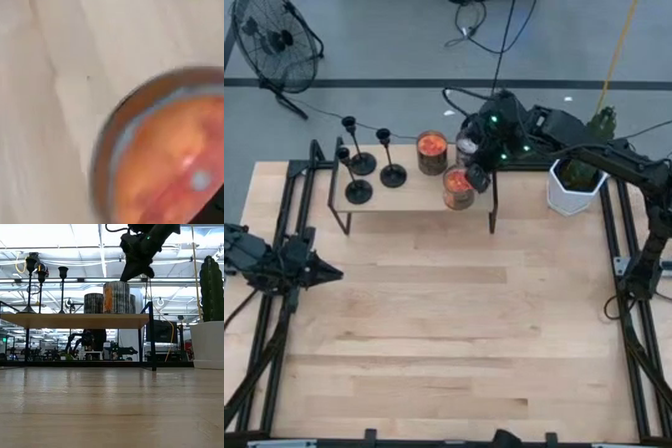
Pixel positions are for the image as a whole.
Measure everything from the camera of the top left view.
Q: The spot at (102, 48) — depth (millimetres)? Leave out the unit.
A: 271
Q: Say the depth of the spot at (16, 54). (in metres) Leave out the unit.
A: 0.497
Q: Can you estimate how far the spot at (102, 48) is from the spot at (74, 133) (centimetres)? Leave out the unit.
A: 17.6
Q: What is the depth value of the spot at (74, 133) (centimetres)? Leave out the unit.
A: 43.2
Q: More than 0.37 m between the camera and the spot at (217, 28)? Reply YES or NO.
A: NO
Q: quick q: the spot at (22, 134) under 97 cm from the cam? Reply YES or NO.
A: YES
